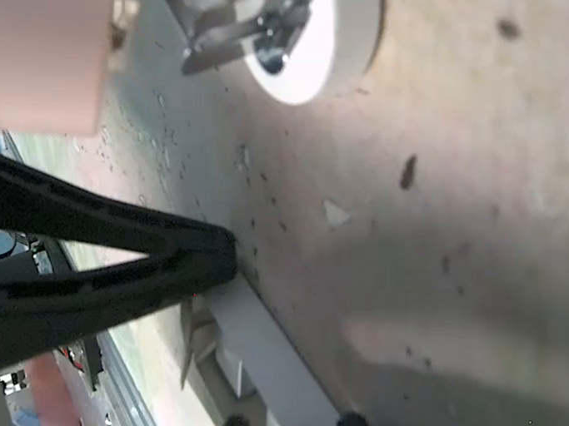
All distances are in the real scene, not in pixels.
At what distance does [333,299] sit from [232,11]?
0.173 feet

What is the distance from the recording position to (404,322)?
0.282 feet

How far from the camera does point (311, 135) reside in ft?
0.301

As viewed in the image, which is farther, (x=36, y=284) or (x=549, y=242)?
(x=36, y=284)

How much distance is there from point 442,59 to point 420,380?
4.6 centimetres

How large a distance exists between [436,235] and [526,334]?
0.048 ft

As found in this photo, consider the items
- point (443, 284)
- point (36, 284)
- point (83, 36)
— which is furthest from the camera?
point (36, 284)

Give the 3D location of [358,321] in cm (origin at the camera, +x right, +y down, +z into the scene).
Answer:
(1.2, 1.6, 9.7)

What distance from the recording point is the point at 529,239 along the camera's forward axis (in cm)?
6.1

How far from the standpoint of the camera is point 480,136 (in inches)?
2.45

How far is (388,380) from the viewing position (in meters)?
0.094

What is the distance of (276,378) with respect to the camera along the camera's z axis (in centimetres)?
11.7

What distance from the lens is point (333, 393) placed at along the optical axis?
11.3 cm

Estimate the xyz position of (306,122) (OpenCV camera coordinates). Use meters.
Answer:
(0.004, -0.014, 0.092)

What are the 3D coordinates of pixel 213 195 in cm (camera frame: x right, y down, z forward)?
(-1.7, -0.5, 13.7)

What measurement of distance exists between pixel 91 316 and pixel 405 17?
0.078 m

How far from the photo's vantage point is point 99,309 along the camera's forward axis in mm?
110

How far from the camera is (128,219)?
127mm

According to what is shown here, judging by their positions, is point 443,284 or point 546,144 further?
point 443,284

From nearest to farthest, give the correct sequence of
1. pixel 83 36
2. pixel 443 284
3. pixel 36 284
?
pixel 83 36
pixel 443 284
pixel 36 284

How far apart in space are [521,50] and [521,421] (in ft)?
0.138

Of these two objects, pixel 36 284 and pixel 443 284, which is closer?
pixel 443 284

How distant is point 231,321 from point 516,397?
0.222 feet
